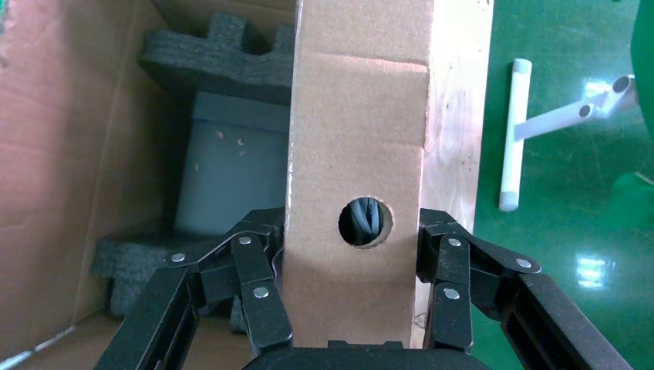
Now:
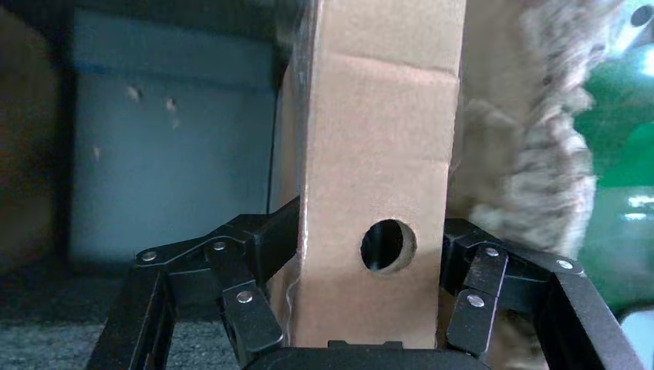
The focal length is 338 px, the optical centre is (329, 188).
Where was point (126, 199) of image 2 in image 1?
[209, 197]
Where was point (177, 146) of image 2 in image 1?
[242, 167]
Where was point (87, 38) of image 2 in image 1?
[200, 105]
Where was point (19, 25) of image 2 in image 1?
[168, 98]
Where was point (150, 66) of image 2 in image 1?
[231, 120]
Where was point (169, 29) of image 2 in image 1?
[243, 100]
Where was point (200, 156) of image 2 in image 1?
[255, 173]
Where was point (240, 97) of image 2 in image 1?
[281, 138]
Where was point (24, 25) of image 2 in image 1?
[169, 98]
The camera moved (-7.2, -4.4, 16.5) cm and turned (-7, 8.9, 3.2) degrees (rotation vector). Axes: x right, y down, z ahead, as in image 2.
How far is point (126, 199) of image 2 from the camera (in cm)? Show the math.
In image 1: (209, 197)
Lens distortion: small
Corrected for the turn = (209, 197) rotated by (7, -8.9, -3.2) degrees = (145, 163)
Shift in y = 163 - 199 = -36 px
Pixels from centre = 163 - 188 = -25 px
Depth = (focal length × move down - pixels from centre × move ahead) / shift = (338 × (-4.4) - (-25) × 16.5) / (-36) = (-1487.2 - (-412.5)) / (-36) = -1074.7 / (-36) = 29.9 cm
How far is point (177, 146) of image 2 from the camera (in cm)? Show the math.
In image 1: (242, 167)
Lens distortion: small
Corrected for the turn = (242, 167) rotated by (7, -8.9, -3.2) degrees = (179, 129)
Shift in y = 129 - 146 = -17 px
Pixels from centre = 129 - 188 = -59 px
Depth = (focal length × move down - pixels from centre × move ahead) / shift = (338 × (-4.4) - (-59) × 16.5) / (-17) = (-1487.2 - (-973.5)) / (-17) = -513.7 / (-17) = 30.2 cm
